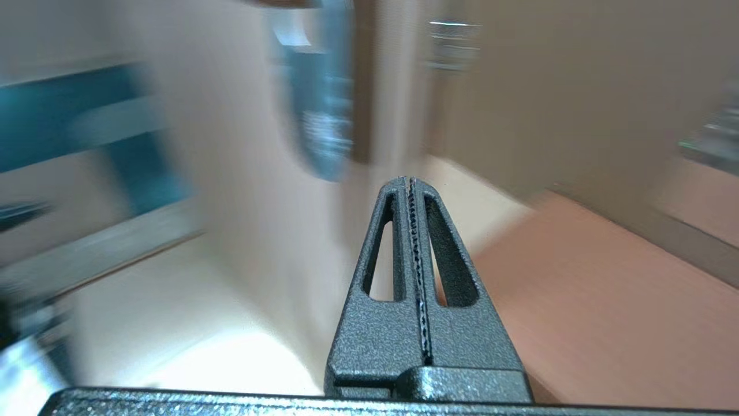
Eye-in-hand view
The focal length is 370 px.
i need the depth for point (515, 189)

98.2 cm

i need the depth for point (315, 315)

74.4 cm

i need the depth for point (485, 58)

86.7 cm

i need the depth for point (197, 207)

117.6 cm

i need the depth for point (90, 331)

114.1 cm

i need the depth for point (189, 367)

105.5 cm

